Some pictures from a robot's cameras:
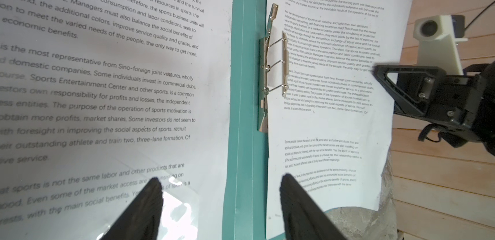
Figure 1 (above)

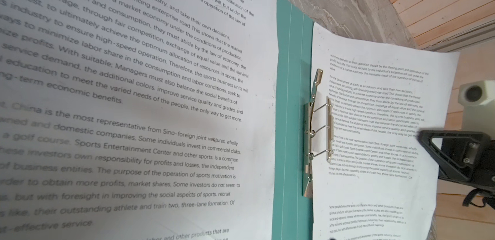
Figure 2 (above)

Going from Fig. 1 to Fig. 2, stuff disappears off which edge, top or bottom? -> Bottom
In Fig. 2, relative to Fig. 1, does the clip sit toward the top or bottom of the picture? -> Bottom
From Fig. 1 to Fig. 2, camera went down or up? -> Up
